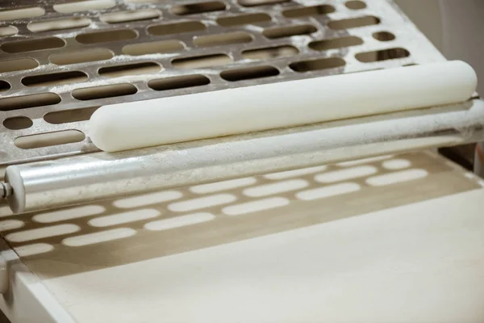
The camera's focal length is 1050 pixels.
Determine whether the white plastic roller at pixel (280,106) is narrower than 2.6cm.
no
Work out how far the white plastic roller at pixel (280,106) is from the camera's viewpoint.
approx. 134.6cm
